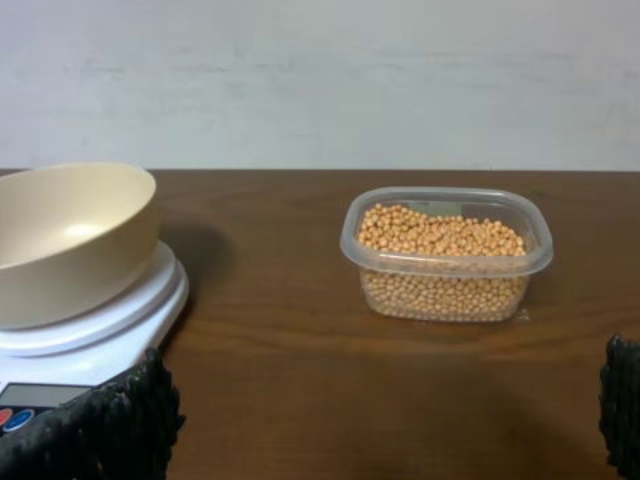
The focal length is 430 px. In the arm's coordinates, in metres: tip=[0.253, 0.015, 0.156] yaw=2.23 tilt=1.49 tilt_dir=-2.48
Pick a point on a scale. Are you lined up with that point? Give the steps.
Scale: at (27, 367)
Where the gripper would land, going straight down: below the image
Offset right in the image ≈ -0.238 m
Offset up in the image ≈ 0.142 m
Image right, in the arm's axes = (cos(yaw), sin(yaw)) = (cos(2.23), sin(2.23)) = (-0.612, 0.790)
Image up, in the arm's axes = (-sin(yaw), cos(yaw)) = (-0.790, -0.612)
Move = offset right × image right + offset up × image up = -0.238 × (-0.612, 0.790) + 0.142 × (-0.790, -0.612) = (0.033, -0.275) m
New position = tip + move = (0.253, 0.015) + (0.033, -0.275) = (0.286, -0.260) m
Length of the move = √(0.033² + (-0.275)²) = 0.277 m
Lined up (within 0.02 m)? 0.277 ≥ 0.02, so no
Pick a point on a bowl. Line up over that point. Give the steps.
Bowl: at (56, 224)
Where the gripper would land, going straight down: below the image
Offset right in the image ≈ -0.288 m
Offset up in the image ≈ 0.271 m
Image right, in the arm's axes = (cos(yaw), sin(yaw)) = (cos(2.23), sin(2.23)) = (-0.612, 0.790)
Image up, in the arm's axes = (-sin(yaw), cos(yaw)) = (-0.790, -0.612)
Move = offset right × image right + offset up × image up = -0.288 × (-0.612, 0.790) + 0.271 × (-0.790, -0.612) = (-0.038, -0.393) m
New position = tip + move = (0.253, 0.015) + (-0.038, -0.393) = (0.215, -0.378) m
Length of the move = √((-0.038)² + (-0.393)²) = 0.395 m
Lined up before moving (within 0.02 m)? 0.395 ≥ 0.02, so no
